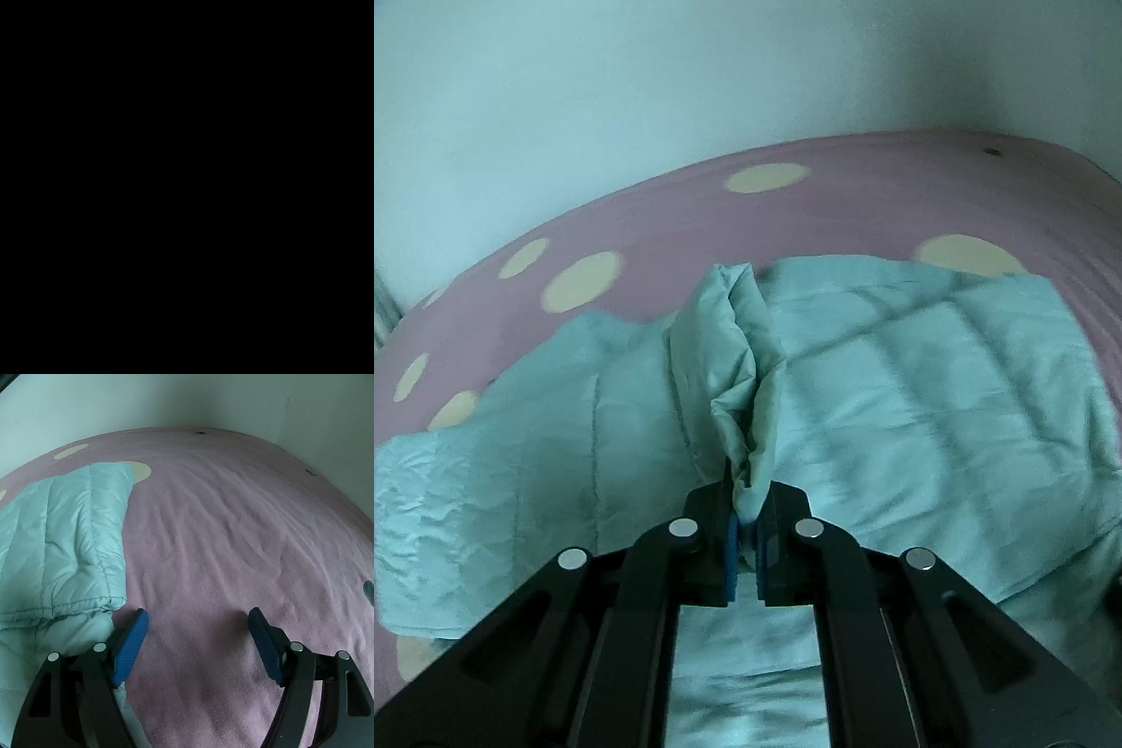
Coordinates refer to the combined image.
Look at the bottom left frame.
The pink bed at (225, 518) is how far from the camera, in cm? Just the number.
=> 18.0
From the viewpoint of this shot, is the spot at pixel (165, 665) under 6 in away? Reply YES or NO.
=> YES
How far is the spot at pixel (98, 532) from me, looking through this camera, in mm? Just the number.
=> 109
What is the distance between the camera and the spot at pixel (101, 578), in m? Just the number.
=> 0.094
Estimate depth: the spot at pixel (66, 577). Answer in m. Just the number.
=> 0.092
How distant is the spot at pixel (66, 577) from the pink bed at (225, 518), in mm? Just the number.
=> 155
